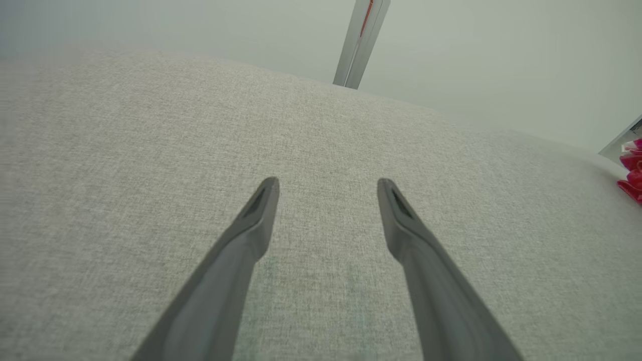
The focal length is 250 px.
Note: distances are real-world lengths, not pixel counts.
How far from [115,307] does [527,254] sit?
267mm

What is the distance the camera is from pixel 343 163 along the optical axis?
210mm

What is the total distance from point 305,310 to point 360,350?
0.107 feet

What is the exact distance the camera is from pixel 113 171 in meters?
0.153

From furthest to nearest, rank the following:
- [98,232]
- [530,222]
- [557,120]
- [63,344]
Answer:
[557,120] > [530,222] > [98,232] > [63,344]

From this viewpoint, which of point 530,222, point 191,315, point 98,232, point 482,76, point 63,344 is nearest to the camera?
point 191,315

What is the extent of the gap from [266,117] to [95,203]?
0.145m

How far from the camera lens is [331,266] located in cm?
14.2

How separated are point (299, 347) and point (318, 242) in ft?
0.183

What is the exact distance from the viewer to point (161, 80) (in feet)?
0.797

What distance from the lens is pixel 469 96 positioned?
0.688 m

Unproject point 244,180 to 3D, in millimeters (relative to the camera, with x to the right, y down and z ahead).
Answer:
(-54, 7, 171)

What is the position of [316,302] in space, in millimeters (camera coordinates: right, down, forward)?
(-2, 69, 128)

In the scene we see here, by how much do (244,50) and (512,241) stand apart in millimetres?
643

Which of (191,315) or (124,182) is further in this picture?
(124,182)

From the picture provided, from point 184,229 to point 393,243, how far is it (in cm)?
11.7

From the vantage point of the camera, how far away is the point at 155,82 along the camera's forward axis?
9.34 inches

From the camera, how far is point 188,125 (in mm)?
200

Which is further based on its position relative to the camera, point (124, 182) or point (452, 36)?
point (452, 36)

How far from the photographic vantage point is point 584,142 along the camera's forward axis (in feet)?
2.597

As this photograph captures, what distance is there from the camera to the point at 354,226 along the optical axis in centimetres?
16.6

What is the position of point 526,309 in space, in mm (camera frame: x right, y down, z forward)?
(135, 91, 152)

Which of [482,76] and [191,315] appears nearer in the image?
[191,315]
